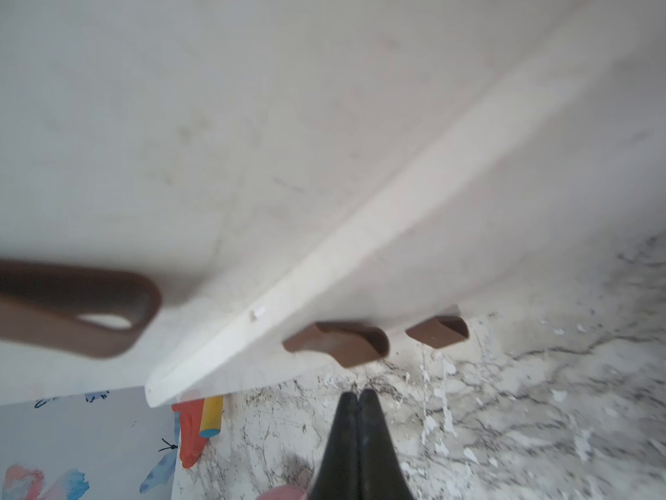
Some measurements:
What depth would a depth sensor at the camera report for the spot at pixel [499, 372]? Use cm. A rough figure will do. -> 17 centimeters
Work out how far the spot at pixel [315, 387] is from the camera's viewpoint. Use cm. A rough figure will do. -> 29 centimeters
Need the farther of the spot at pixel [60, 456] and the spot at pixel [502, 483] from the camera. -> the spot at pixel [60, 456]
Does the spot at pixel [424, 173] lie beyond 2 centimeters of the camera? -> yes
For the spot at pixel [620, 317] and the spot at pixel [326, 428], whose distance to the camera is larger? -> the spot at pixel [326, 428]
